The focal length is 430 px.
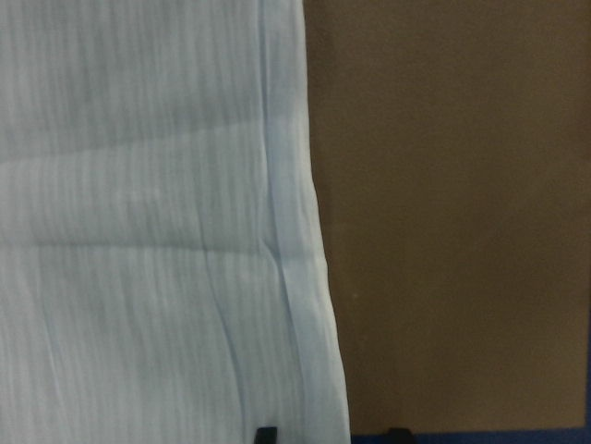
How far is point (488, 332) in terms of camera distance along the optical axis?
14.8 cm

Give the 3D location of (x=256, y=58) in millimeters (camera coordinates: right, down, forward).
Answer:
(-13, -51, 136)

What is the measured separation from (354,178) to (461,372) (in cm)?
7.8

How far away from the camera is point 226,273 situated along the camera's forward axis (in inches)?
5.65

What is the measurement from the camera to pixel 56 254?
0.470ft

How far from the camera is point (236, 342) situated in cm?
14.6

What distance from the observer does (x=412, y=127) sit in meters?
0.142

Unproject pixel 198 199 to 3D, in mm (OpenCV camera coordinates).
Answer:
(-33, -7, 141)

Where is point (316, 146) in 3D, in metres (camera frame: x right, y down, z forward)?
(0.007, -0.025, 0.142)

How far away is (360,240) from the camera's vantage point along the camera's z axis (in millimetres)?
145

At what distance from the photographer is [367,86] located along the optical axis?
141 mm

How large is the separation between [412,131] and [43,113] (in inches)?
4.78

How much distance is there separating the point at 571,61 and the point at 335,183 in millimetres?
88

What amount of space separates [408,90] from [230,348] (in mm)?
105

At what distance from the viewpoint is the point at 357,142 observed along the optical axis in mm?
142

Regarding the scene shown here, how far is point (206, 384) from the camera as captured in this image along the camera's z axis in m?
0.148

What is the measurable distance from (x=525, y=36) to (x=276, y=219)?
0.334ft
